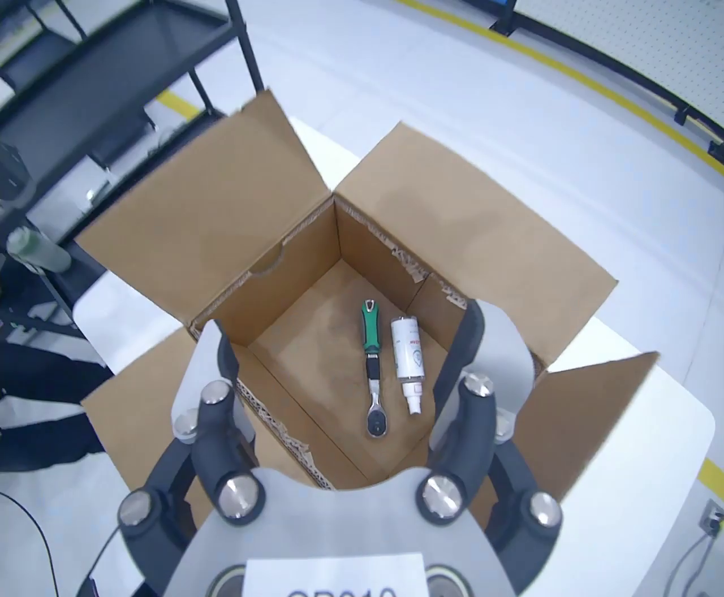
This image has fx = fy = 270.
<question>What's the distance to the white spray bottle at <408, 355> from the camera position in millimeters? Answer in JSON.</question>
<answer>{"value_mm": 386}</answer>
<question>What's the distance to the green-handled ratchet at <371, 367> from the camera position in millimeters? Answer in JSON.</question>
<answer>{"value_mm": 399}</answer>
<question>What's the distance to point <246, 523> from the camera position in millimeters? Answer in JSON.</question>
<answer>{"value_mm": 53}</answer>
<question>What's the distance to point <362, 97> from the camera position in millimeters? Answer in JSON.</question>
<answer>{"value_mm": 1441}</answer>
